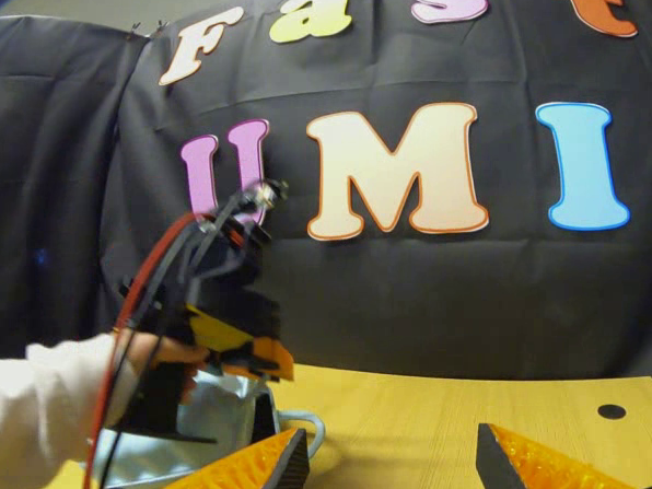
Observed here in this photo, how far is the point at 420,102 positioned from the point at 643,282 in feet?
2.136

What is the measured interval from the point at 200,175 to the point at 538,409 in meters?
0.980

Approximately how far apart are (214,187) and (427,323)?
2.072 feet

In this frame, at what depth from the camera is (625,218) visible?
49.5cm

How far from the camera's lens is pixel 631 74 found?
47.3 cm

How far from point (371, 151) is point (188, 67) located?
2.689 ft

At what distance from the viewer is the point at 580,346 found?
1.780 ft

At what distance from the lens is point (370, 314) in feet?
2.356

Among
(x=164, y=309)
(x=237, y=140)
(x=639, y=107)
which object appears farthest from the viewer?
(x=237, y=140)

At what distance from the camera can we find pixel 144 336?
249mm

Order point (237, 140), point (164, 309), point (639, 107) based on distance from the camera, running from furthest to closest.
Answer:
1. point (237, 140)
2. point (639, 107)
3. point (164, 309)

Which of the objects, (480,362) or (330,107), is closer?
(480,362)

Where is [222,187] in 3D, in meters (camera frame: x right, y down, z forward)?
(-0.263, -0.165, 0.849)

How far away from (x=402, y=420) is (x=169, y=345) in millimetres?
448

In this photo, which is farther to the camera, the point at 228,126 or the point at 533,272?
the point at 228,126

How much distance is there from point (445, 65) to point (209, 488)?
0.896 metres

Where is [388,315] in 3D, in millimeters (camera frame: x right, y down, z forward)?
(129, 167, 702)

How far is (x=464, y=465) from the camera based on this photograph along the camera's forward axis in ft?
1.217

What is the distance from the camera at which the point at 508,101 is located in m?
0.622

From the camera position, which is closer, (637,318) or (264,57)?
(637,318)

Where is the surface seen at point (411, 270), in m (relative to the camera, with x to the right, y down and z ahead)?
(0.169, 0.058, 0.673)

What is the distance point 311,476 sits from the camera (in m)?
0.398

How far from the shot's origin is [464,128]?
65.5cm
